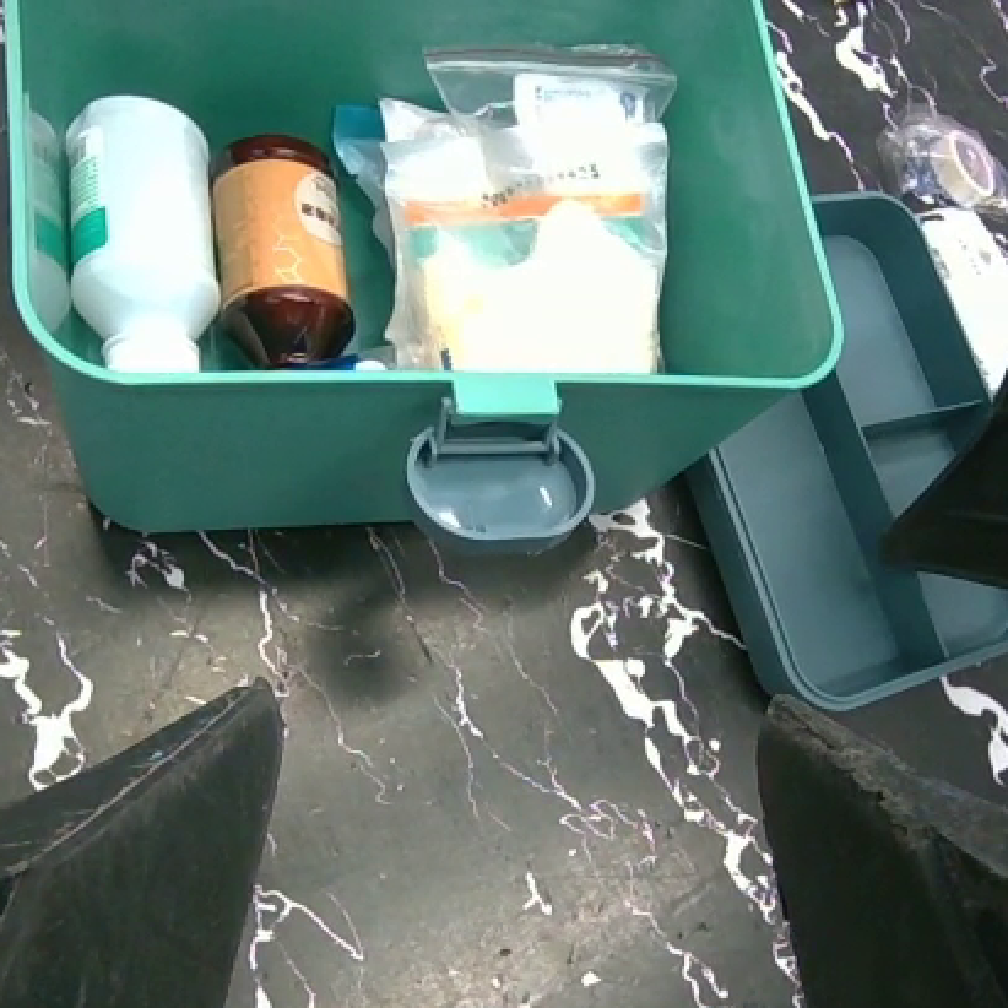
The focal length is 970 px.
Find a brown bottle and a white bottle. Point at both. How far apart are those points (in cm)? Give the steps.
Brown bottle: pixel (275, 246), depth ≈ 31.2 cm
White bottle: pixel (128, 199), depth ≈ 29.9 cm
Offset in the image plane ≈ 4.4 cm
Depth offset = 31.2 - 29.9 = 1.3 cm
Distance = √(offset in the image plane² + depth offset²) = √(4.4² + 1.3²) = 4.6 cm
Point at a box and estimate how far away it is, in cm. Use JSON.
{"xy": [251, 452], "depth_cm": 25.5}
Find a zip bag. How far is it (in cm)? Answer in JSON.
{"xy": [521, 234], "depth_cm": 30.9}
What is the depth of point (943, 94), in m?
0.515
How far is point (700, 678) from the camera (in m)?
0.375
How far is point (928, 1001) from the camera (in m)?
0.086
